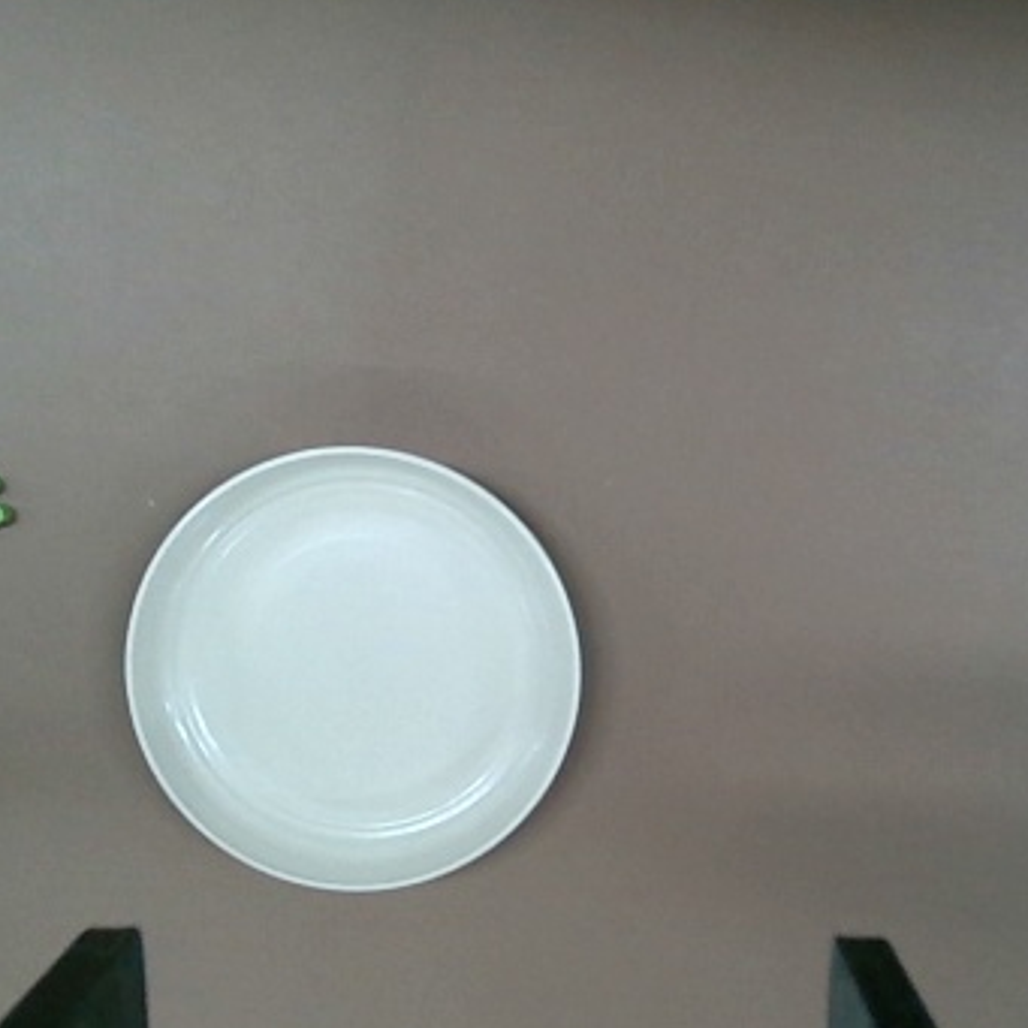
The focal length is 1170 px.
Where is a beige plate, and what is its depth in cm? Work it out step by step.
Pixel: (354, 667)
Edge pixels: (125, 669), (580, 669)
Apparent size = 580 - 125 = 455 px
True size ≈ 19.9 cm
Distance = focal length × true size / apparent size = 1170 × 19.9 / 455 = 51.2 cm
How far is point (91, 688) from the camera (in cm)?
53.5
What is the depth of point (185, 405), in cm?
52.2
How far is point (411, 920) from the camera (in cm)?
54.8
